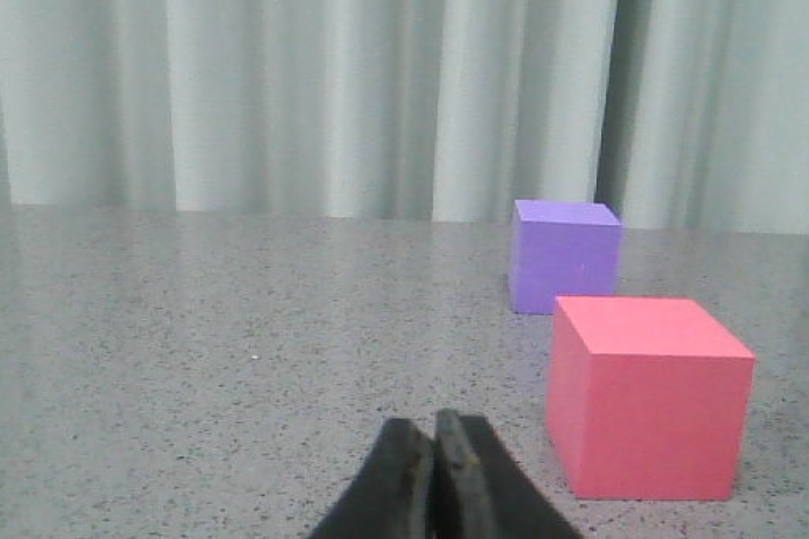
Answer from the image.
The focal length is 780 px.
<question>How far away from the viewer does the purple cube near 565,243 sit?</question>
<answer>~47.3 centimetres.</answer>
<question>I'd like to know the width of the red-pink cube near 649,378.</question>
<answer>~8.1 centimetres.</answer>
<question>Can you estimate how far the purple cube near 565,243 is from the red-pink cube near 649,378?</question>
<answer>~20.0 centimetres.</answer>
